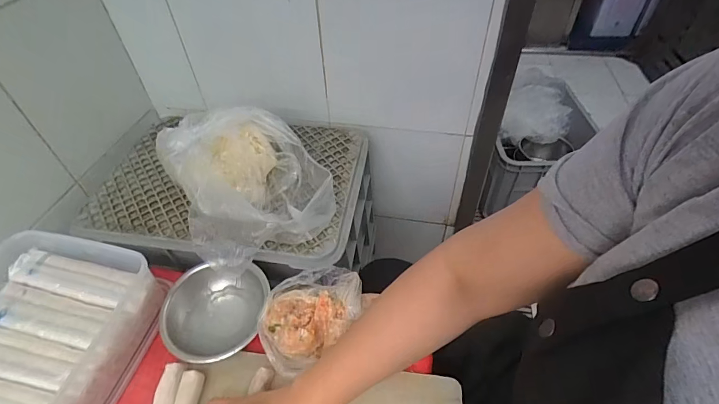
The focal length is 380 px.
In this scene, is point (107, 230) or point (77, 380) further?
point (107, 230)

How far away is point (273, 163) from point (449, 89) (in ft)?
2.246

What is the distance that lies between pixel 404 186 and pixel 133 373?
2.290 feet

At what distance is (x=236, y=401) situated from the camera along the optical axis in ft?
1.462

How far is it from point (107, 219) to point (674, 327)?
80.3cm

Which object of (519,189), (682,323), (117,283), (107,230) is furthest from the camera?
(519,189)

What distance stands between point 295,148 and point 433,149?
1.148 ft

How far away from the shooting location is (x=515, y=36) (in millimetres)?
649

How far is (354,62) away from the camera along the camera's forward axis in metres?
1.005

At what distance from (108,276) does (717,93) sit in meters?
0.730

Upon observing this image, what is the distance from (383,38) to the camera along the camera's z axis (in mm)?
880

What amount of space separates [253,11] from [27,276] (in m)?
0.649

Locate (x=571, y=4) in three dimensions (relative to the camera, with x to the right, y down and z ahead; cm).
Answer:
(111.8, -103.9, 200.6)

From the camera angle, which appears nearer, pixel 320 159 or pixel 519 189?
pixel 320 159

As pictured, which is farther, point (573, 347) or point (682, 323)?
point (573, 347)

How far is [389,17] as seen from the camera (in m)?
0.780

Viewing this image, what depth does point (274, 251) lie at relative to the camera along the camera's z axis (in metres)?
0.619

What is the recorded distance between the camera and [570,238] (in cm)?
29.0

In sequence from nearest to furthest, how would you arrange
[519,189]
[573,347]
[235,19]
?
1. [573,347]
2. [235,19]
3. [519,189]

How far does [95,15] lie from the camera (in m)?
0.813

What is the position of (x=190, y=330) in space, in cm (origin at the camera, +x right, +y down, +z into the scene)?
(-25.4, 19.4, 57.1)

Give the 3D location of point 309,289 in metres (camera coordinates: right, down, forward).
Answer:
(-0.071, 0.123, 0.535)

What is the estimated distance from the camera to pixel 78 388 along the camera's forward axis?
480mm
